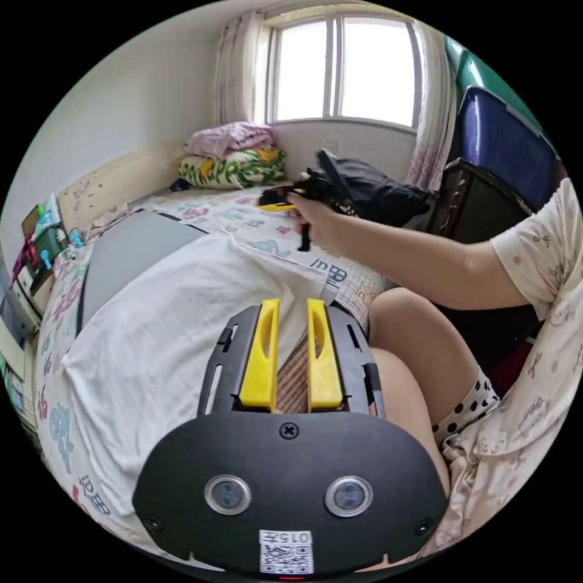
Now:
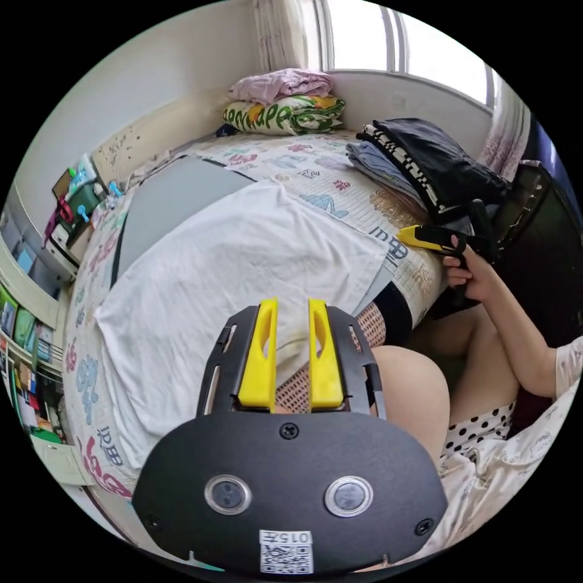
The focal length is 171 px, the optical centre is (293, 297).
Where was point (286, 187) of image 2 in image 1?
[235, 236]
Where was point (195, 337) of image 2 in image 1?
[163, 374]
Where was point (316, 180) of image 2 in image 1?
[262, 228]
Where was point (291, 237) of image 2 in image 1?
[242, 277]
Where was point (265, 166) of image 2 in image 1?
[216, 219]
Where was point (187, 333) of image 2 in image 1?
[155, 370]
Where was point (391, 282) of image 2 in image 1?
[334, 301]
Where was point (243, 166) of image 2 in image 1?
[196, 219]
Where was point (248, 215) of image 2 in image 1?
[203, 262]
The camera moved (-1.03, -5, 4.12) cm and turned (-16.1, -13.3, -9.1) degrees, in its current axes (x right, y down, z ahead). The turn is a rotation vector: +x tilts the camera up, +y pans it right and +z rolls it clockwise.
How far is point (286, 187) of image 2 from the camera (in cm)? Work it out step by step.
In image 1: (235, 236)
Lens distortion: too large to triangulate
Depth ≈ 59.4 cm
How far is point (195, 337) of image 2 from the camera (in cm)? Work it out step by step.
In image 1: (163, 374)
Lens distortion: too large to triangulate
Depth ≈ 29.8 cm
